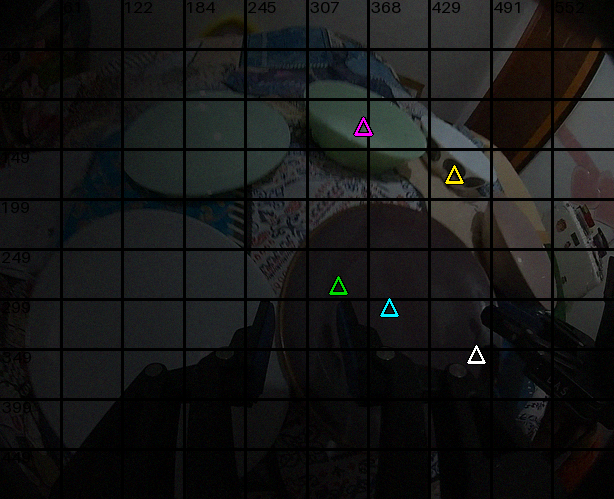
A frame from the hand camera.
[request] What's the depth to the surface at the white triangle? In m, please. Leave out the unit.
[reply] 0.14
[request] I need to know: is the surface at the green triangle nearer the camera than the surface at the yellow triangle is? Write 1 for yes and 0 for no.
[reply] 1
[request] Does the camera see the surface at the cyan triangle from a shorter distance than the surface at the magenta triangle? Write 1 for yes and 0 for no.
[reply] 1
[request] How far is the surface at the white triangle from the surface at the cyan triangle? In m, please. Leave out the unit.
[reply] 0.09
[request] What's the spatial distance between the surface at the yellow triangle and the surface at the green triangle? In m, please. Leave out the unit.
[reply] 0.24
